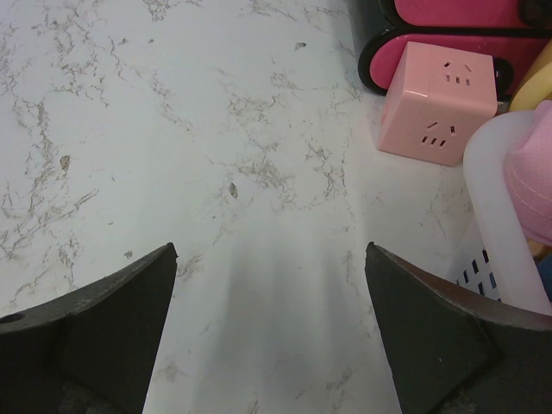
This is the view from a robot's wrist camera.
Q: The gripper must shift which way to line up with the pink cube socket at [440, 103], left or right?
A. left
B. right
A: B.
Q: What's the approach-axis offset to the pink cube socket at [440, 103] from the fingertips?
A. 10.5 centimetres
B. 15.8 centimetres
C. 4.7 centimetres
D. 7.0 centimetres
A: A.
